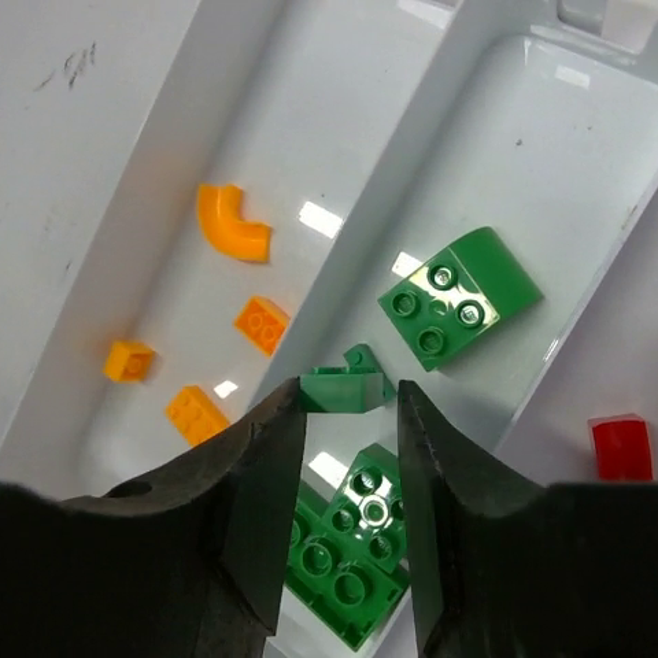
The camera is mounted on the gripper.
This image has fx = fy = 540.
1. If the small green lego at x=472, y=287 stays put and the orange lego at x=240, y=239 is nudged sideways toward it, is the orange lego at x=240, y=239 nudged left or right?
Right.
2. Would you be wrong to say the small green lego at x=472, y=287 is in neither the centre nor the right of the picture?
Yes.
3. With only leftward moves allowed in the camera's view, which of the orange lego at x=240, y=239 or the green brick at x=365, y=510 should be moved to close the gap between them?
The green brick.
